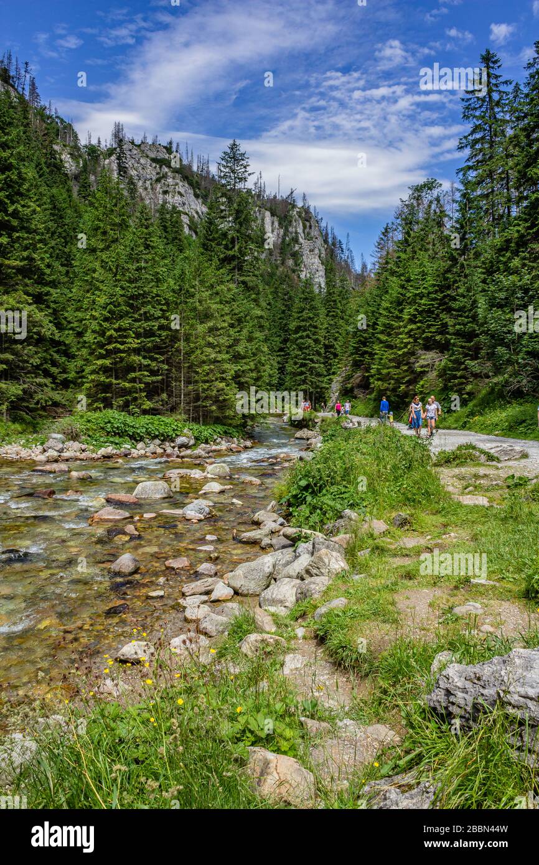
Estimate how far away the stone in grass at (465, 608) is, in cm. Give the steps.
Endpoints: (452, 611), (481, 607)
Actual size: about 33.7 cm
Size in the image = sqrt((481 - 452)^2 + (611 - 607)^2) = 29 px
Focal length: about 440 px
Distance from the camera = focal length * actual size / size in the image = 440 * 33.7 / 29 = 511.3 cm
